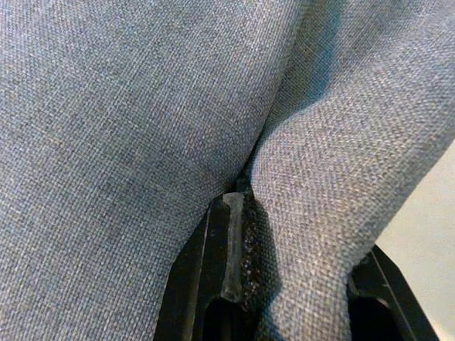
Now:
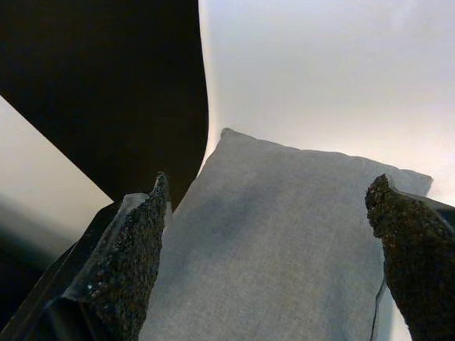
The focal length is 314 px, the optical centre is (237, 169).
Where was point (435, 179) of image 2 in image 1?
out of view
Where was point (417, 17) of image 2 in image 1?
out of view
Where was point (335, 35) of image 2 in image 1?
out of view
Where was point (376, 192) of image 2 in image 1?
on the gripper
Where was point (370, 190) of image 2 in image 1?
on the gripper
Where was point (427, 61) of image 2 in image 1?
out of view
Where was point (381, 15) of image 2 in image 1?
out of view
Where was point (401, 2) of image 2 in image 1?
out of view
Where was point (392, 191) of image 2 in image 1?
on the gripper
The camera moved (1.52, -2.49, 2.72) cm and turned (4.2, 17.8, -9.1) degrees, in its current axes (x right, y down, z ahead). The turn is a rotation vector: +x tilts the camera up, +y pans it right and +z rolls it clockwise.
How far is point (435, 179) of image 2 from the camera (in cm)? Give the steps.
In image 1: out of view, so can't triangulate
Estimated depth ≈ 35.4 cm
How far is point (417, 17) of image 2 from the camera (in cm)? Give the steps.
In image 1: out of view, so can't triangulate
Estimated depth ≈ 29.6 cm
